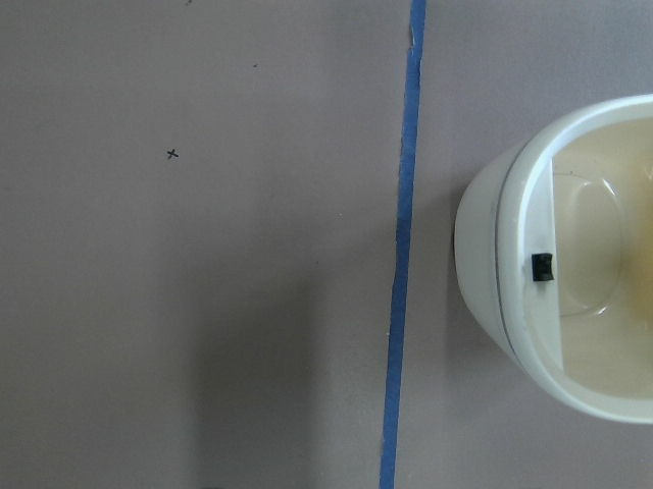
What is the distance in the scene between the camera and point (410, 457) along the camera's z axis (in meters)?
0.335

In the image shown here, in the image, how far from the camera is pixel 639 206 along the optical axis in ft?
1.014

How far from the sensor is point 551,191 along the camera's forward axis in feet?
0.646

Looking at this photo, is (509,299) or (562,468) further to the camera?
(562,468)

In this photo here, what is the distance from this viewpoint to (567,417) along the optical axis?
0.327 meters

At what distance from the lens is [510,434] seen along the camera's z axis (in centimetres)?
33.0

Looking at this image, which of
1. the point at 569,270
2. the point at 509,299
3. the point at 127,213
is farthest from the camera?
the point at 127,213

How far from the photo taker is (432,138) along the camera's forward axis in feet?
1.071

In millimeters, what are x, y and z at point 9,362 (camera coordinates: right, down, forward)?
(-240, 90, 354)

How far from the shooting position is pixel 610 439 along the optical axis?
0.326 metres

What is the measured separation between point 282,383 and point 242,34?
0.824 feet

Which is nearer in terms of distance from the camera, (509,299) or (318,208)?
(509,299)

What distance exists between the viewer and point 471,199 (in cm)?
27.2

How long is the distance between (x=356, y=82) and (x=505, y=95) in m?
0.102

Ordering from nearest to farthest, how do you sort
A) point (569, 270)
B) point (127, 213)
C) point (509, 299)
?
point (509, 299), point (569, 270), point (127, 213)

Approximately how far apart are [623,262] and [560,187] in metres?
0.066

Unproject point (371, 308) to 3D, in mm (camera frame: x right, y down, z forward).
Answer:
(31, 46, 334)

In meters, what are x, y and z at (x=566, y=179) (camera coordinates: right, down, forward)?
(0.161, -0.043, 0.317)

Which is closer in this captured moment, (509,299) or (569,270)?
(509,299)

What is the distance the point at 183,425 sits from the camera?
1.136 feet

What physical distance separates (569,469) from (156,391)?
0.982 feet

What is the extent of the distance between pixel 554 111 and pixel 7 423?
45.9 centimetres

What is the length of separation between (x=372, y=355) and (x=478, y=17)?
0.244 metres
